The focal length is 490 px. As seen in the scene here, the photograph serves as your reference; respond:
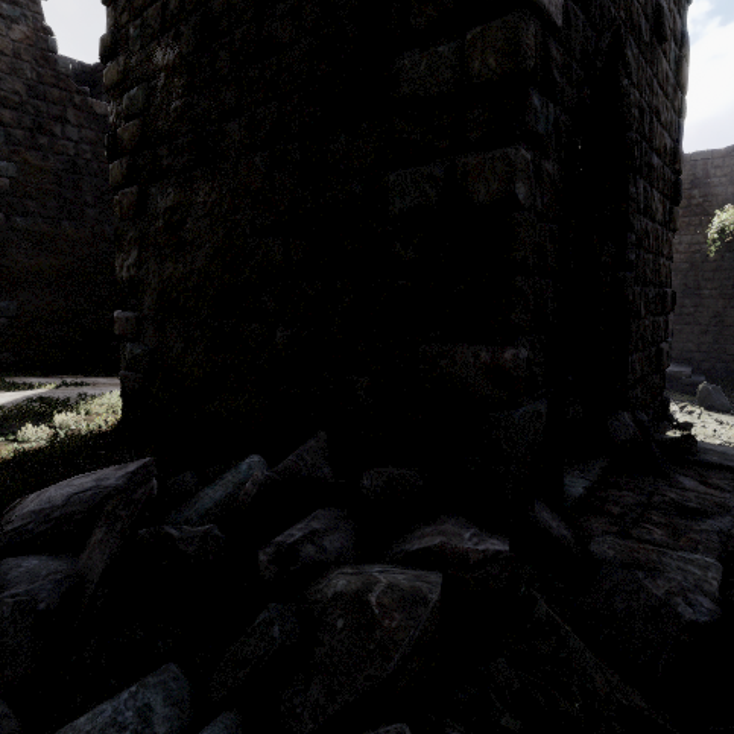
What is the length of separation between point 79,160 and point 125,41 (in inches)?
313

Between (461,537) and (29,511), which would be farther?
(29,511)

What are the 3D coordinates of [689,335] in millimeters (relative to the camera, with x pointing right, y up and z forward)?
(15055, 1575, 23251)

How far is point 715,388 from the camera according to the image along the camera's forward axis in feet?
56.9

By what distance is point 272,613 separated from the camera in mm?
2245

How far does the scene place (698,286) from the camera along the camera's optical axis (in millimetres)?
22764

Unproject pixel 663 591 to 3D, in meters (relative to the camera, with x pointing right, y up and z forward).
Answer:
(1.72, -1.30, 2.99)

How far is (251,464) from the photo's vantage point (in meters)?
3.78

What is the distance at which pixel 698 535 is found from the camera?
3.78 metres

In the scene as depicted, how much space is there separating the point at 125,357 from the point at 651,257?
24.0 feet

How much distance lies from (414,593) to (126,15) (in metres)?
7.47

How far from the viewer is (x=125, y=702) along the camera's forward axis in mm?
2221

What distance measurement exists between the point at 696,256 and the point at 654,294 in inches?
782

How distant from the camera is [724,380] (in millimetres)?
20909

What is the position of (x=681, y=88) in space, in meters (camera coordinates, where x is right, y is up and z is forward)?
(4.58, 4.08, 7.00)

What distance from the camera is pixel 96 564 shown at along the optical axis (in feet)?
9.21

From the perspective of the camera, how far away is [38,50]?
11390mm

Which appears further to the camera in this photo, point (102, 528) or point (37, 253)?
point (37, 253)

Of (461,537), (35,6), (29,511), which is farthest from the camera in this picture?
(35,6)

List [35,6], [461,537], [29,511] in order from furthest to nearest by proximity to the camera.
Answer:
[35,6] > [29,511] > [461,537]

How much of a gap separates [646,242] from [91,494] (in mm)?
6528

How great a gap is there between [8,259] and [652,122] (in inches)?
531
